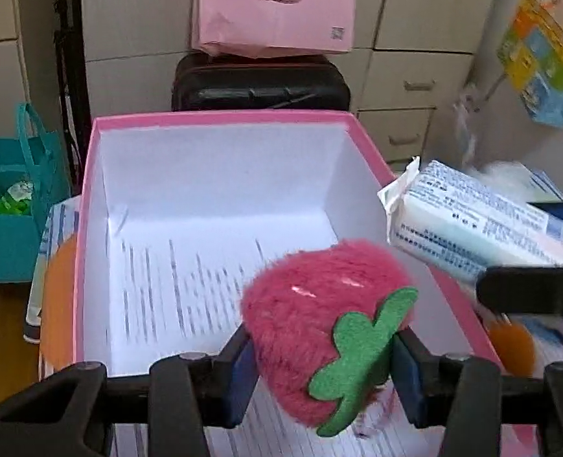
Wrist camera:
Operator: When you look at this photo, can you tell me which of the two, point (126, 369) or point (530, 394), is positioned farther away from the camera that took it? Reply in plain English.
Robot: point (126, 369)
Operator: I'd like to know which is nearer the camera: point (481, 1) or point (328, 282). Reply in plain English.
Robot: Point (328, 282) is in front.
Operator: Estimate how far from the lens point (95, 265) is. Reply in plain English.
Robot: It's roughly 0.296 meters from the lens.
